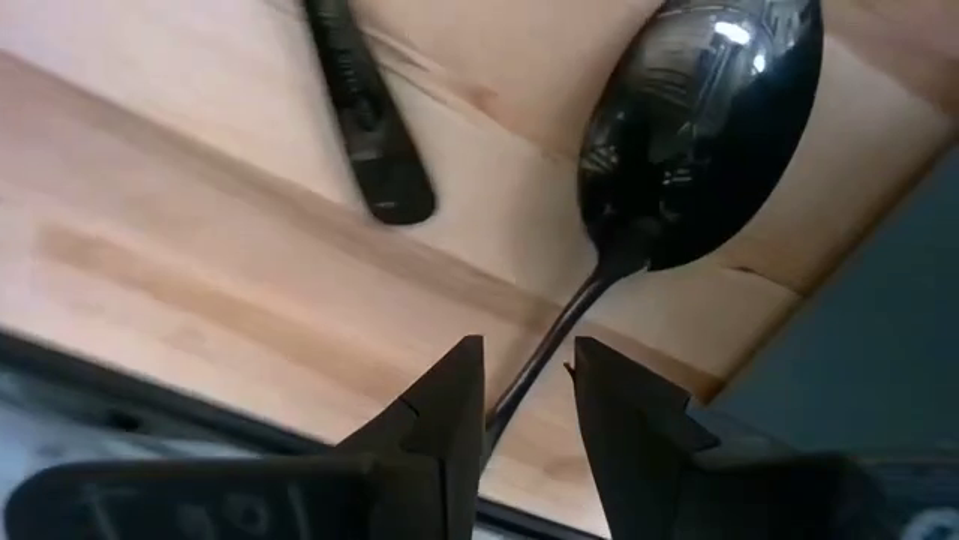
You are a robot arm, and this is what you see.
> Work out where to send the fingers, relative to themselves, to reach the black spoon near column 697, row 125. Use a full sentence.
Along the gripper's own axes, the black spoon near column 697, row 125 is offset from the fingertips by 1.3 in right, 1.9 in up and 0.4 in forward.
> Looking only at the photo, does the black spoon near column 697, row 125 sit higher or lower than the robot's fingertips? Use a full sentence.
In the photo, the black spoon near column 697, row 125 appears higher than the robot's fingertips.
